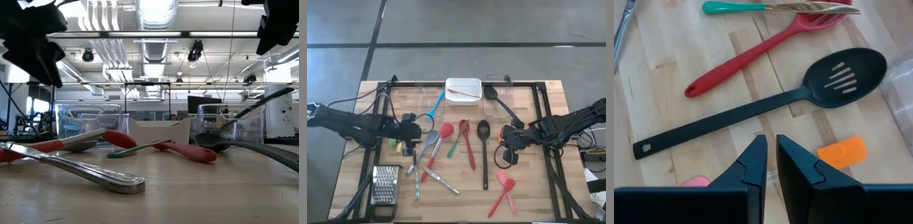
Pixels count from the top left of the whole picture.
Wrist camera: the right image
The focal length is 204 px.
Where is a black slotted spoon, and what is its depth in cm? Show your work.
Location: (761, 110)
Edge pixels: (634, 153), (885, 62)
Size in the image = √((885 − 634)² + (153 − 62)²) = 267 px
Actual size ≈ 34.8 cm
Depth = focal length × actual size ÷ size in the image = 204 × 34.8 ÷ 267 = 26.6 cm
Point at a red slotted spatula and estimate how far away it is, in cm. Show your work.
Location: (762, 46)
Edge pixels: (691, 84), (826, 14)
Size in the image = √((826 − 691)² + (84 − 14)²) = 152 px
Actual size ≈ 21.5 cm
Depth = focal length × actual size ÷ size in the image = 204 × 21.5 ÷ 152 = 28.9 cm
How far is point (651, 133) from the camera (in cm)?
28.6
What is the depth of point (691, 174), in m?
0.271
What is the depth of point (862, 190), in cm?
3.8
